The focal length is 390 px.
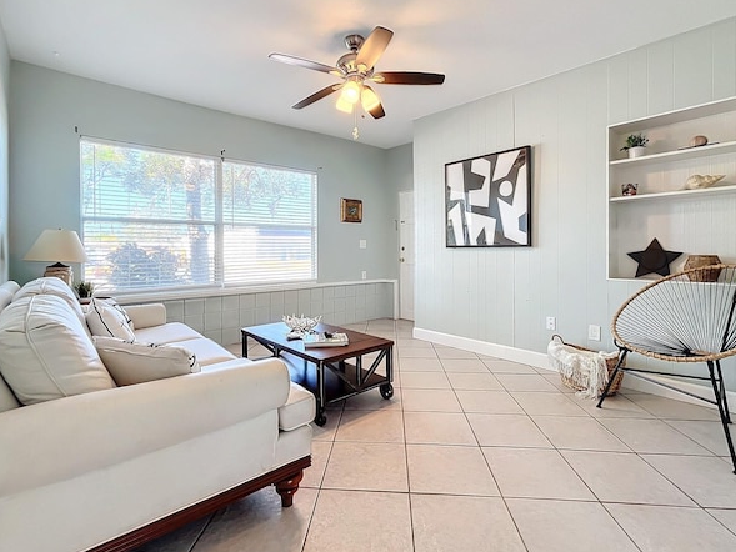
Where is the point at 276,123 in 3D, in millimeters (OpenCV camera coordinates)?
(-1058, -1764, 4497)

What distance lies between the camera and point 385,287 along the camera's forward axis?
581 cm

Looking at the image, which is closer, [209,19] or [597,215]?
[209,19]

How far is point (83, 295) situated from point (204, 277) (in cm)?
118

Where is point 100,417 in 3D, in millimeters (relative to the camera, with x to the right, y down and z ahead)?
(-748, 397, 1056)

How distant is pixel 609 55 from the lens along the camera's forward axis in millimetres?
2982

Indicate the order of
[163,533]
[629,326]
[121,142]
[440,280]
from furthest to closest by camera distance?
[440,280] > [121,142] > [629,326] > [163,533]

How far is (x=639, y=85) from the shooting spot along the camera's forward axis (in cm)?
289

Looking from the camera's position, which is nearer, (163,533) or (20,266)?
(163,533)

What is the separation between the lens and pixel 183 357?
134 cm

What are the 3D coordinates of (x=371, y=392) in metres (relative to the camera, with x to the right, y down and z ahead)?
(0.03, 0.87, 2.89)

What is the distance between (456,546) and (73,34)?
3.69 meters

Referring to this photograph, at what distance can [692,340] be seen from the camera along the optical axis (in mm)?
2653

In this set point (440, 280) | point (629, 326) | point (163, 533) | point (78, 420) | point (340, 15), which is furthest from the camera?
point (440, 280)

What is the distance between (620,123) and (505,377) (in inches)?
82.5

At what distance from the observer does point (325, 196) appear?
200 inches

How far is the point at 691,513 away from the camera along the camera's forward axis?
5.10ft

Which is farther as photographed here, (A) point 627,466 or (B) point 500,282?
(B) point 500,282

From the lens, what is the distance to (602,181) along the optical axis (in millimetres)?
3054

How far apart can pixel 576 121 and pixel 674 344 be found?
6.00 ft

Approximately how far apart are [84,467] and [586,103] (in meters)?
3.78

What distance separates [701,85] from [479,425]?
2.64m

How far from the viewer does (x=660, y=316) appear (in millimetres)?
2797
